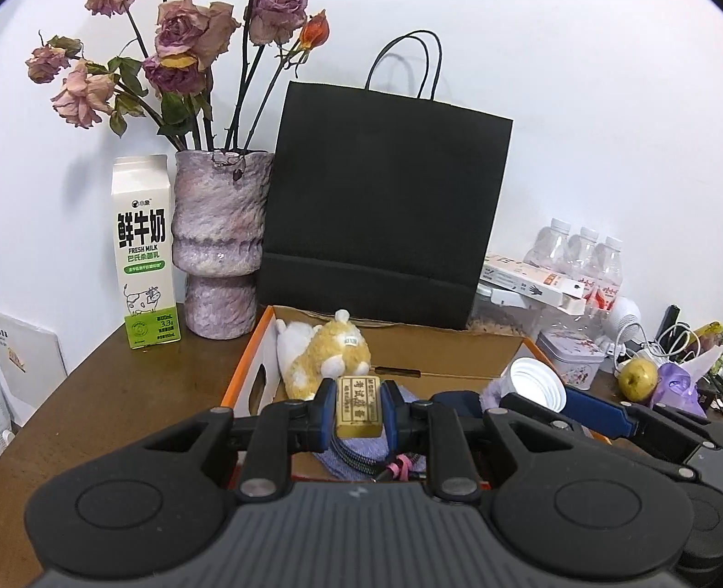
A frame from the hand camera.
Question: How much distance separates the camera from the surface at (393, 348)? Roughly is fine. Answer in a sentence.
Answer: From the viewpoint of this photo, the surface at (393, 348) is 41 centimeters away.

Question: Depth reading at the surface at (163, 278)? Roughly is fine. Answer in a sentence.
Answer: The z-distance from the camera to the surface at (163, 278) is 36 centimeters.

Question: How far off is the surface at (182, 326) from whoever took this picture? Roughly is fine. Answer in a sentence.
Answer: The camera sees the surface at (182, 326) at a depth of 43 centimeters.

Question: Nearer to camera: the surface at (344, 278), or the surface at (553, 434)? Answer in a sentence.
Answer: The nearer to the camera, of the surface at (344, 278) and the surface at (553, 434), is the surface at (553, 434).

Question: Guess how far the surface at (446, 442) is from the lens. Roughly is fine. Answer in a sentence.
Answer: From the lens, the surface at (446, 442) is about 8 centimeters away.

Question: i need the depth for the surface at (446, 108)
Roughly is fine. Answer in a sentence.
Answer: The distance between the lens and the surface at (446, 108) is 32 centimeters.

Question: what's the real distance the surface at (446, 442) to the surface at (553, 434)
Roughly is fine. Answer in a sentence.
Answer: distance from the surface at (446, 442) to the surface at (553, 434) is roughly 3 centimeters

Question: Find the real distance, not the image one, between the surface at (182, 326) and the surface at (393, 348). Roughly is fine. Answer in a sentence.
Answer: A straight line from the surface at (182, 326) to the surface at (393, 348) would be 29 centimeters long.

